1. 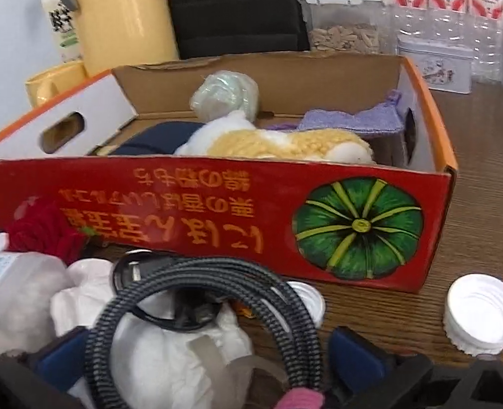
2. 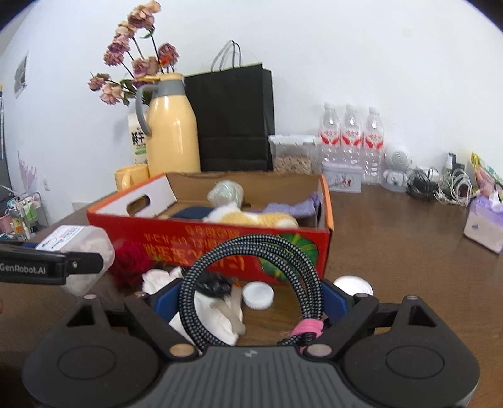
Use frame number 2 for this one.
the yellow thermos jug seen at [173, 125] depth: 49.2 cm
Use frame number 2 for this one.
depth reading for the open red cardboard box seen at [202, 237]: 23.7 cm
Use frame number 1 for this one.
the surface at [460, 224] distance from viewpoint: 21.6 cm
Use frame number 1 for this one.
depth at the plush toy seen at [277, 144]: 19.5 cm
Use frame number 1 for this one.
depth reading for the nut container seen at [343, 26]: 44.5 cm
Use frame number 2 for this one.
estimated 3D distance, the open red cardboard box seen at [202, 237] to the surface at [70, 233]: 13.5 cm
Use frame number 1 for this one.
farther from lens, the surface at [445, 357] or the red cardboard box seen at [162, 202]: the red cardboard box seen at [162, 202]
